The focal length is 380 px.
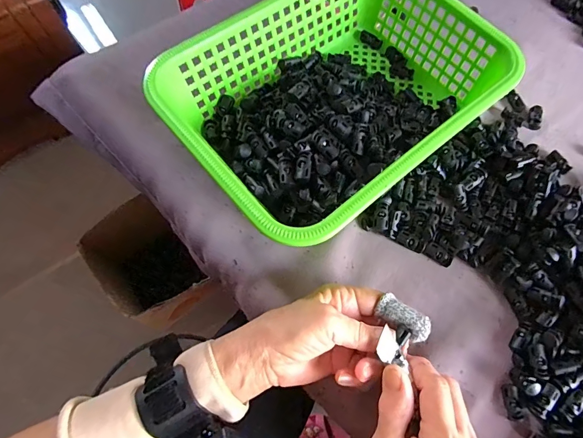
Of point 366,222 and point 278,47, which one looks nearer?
point 366,222

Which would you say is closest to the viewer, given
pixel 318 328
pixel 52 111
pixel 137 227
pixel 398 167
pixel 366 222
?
pixel 318 328

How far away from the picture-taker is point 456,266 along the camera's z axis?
33.9 cm

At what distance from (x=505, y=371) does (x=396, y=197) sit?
6.99 inches

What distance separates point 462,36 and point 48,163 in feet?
3.481

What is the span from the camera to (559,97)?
0.415 m

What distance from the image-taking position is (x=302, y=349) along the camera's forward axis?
26.3cm

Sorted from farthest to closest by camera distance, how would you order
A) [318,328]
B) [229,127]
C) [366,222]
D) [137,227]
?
[137,227], [229,127], [366,222], [318,328]

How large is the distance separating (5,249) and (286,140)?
1.131 m

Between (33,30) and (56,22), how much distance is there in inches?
1.96

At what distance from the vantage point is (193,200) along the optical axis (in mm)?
377

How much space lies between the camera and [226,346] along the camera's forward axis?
0.273 m

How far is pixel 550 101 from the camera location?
0.411 meters

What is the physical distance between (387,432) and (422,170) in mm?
239

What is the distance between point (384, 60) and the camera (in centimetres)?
43.8

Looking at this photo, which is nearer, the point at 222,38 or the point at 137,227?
the point at 222,38

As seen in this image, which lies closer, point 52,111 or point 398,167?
point 398,167

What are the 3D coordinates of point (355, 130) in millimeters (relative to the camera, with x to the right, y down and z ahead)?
(57, -76, 326)

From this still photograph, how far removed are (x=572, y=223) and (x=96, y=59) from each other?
0.521 m

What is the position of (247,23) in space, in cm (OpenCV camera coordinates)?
(-3.9, -18.2, 36.6)

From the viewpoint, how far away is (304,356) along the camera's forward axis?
0.870ft

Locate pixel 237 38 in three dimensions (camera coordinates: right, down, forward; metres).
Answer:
(-0.048, -0.169, 0.368)

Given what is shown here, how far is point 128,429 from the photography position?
0.257 m
